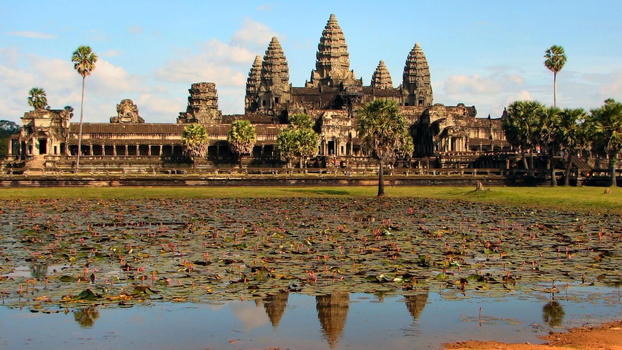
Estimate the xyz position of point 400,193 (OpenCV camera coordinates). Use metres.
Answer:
(5.53, 1.16, 44.72)

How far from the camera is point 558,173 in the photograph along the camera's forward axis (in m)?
57.7

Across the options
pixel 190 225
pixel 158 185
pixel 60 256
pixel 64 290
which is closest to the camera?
pixel 64 290

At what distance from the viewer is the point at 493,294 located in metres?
13.3

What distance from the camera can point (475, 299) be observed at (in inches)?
506

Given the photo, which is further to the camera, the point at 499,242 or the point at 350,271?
the point at 499,242

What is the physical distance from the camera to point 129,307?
1220 cm

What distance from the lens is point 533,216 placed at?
28562mm

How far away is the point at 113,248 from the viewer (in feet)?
60.2

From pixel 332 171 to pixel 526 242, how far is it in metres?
49.0

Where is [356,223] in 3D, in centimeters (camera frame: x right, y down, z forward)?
(164, 175, 2622)

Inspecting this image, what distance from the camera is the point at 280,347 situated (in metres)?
10.2

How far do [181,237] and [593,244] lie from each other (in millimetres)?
11570

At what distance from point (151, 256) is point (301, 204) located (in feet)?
61.1

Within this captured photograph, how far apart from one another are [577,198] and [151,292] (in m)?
28.6

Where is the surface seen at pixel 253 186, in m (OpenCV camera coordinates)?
(-4.07, 0.83, 50.75)

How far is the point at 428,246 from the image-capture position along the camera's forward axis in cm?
1930

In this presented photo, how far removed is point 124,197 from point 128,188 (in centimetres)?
733

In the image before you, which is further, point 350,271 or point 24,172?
point 24,172

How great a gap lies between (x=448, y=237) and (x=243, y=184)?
31.1 m

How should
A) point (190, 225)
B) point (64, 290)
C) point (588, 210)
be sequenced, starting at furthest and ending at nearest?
1. point (588, 210)
2. point (190, 225)
3. point (64, 290)

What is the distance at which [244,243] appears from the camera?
64.6 ft

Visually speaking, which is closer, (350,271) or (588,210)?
(350,271)
